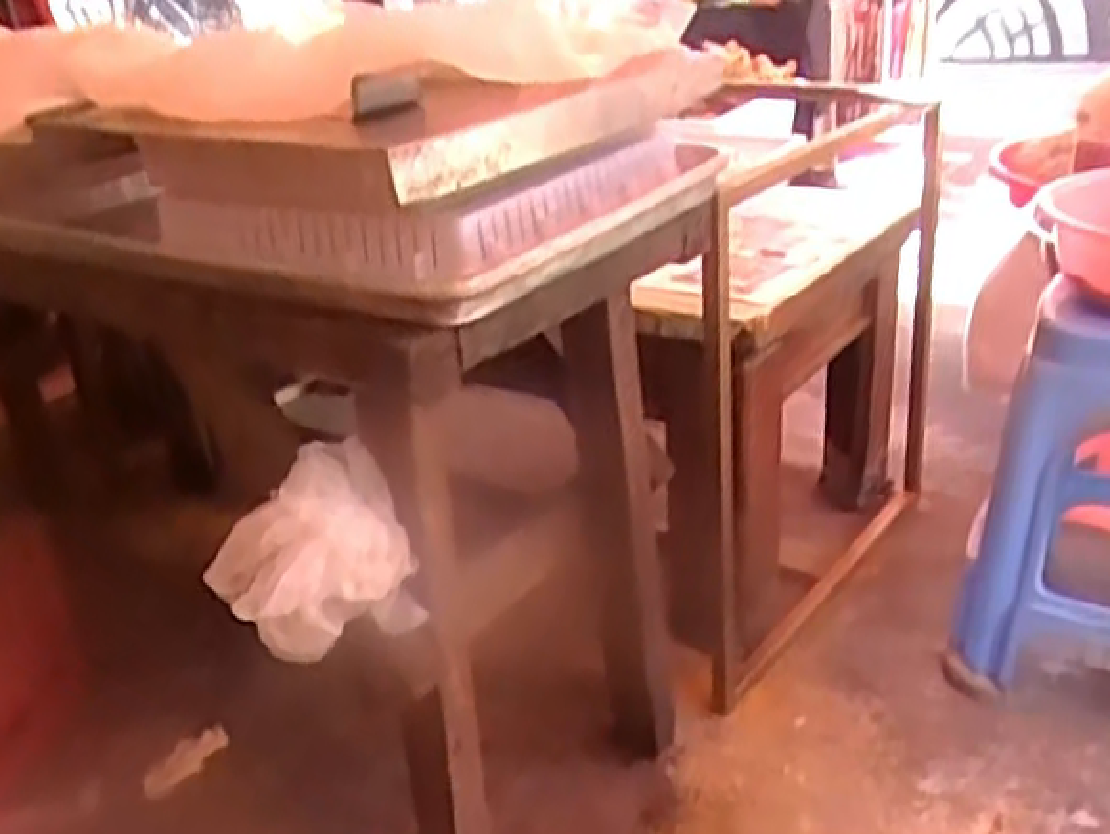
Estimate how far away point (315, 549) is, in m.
0.826
